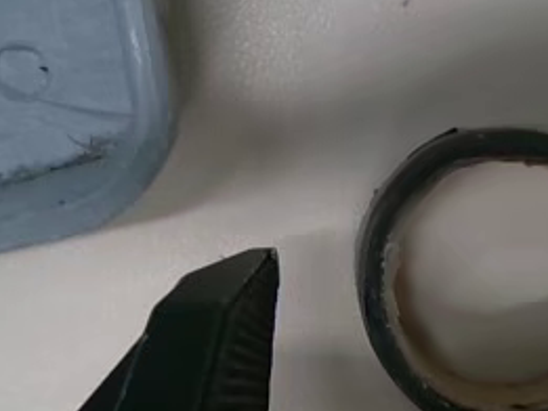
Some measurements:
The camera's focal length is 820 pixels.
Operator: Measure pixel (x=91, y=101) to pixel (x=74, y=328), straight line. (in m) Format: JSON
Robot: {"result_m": 0.030}
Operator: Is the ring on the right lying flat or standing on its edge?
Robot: Lying flat
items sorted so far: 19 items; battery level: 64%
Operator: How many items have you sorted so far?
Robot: I have sorted 19 items so far.
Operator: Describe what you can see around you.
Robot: A black roll that looks like tape lies on a pale surface at the right, partly cut off by the edge of the view. A scuffed blue-grey plastic object with a rounded corner is at the upper left. A dark, ridged finger, probably your gripper's, reaches in from the bottom.
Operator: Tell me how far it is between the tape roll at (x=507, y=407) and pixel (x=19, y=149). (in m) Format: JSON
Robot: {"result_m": 0.070}
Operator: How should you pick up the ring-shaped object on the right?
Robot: Grip it gently across its rim, or with one finger inside the hole, so you don't crush it.
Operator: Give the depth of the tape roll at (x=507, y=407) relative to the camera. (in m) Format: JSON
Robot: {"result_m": 0.104}
